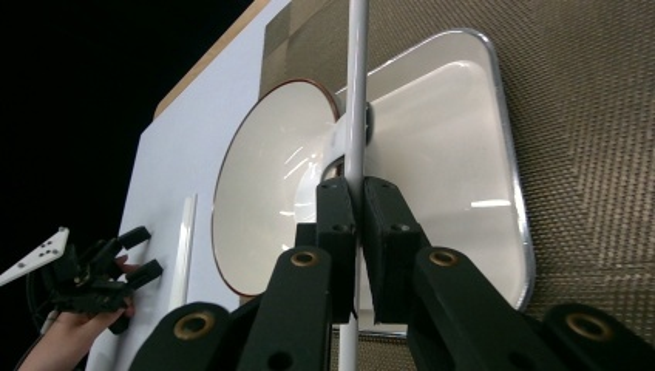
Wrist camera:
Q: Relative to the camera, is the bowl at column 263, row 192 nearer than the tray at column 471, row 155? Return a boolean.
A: False
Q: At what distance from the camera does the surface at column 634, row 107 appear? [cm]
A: Around 12.7 centimetres
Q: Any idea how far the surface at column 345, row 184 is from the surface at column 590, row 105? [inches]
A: Around 4.6 inches
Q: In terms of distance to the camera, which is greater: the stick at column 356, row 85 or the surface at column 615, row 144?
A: The surface at column 615, row 144
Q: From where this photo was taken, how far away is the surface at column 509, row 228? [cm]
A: Around 14.6 centimetres
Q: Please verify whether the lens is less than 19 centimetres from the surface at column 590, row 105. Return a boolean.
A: True
